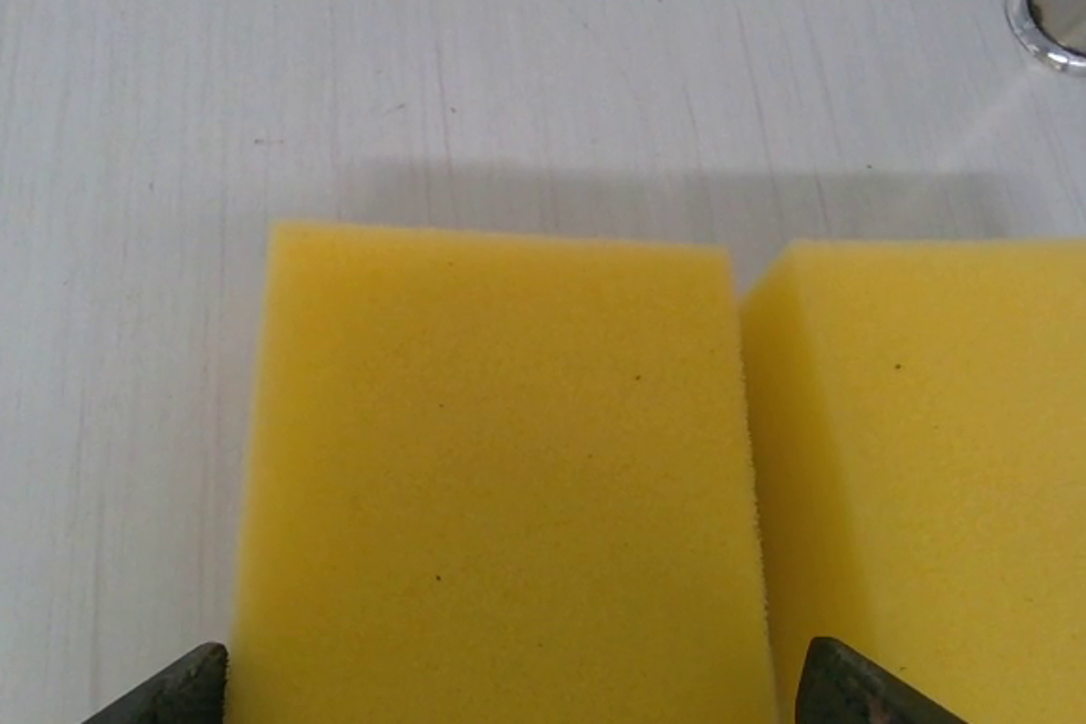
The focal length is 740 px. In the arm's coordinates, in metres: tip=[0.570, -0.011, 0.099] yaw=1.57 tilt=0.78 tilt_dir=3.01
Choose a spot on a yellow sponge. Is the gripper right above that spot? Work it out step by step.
Yellow sponge: at (503, 647)
Spot straight below the gripper: (519, 681)
Gap right in the picture: about -0.003 m
Gap up in the picture: about 0.004 m
Picture right, in the arm's axes = (cos(yaw), sin(yaw)) = (cos(1.57), sin(1.57)) = (0.001, 1.000)
Picture up, in the arm's axes = (-sin(yaw), cos(yaw)) = (-1.000, 0.001)
Move = gap right * picture right + gap up * picture up = -0.003 * (0.001, 1.000) + 0.004 * (-1.000, 0.001) = (-0.004, -0.003) m
New position = tip + move = (0.570, -0.011) + (-0.004, -0.003) = (0.566, -0.014) m
Distance to move = sqrt((-0.004)^2 + (-0.003)^2) = 0.005 m
Lined up (within 0.02 m)? 0.005 < 0.02, so yes
